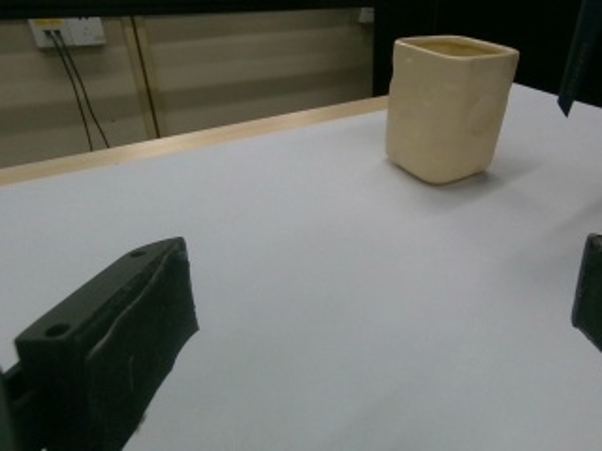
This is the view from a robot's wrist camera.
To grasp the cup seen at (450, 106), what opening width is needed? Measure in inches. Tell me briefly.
The cup seen at (450, 106): about 3.9 inches.
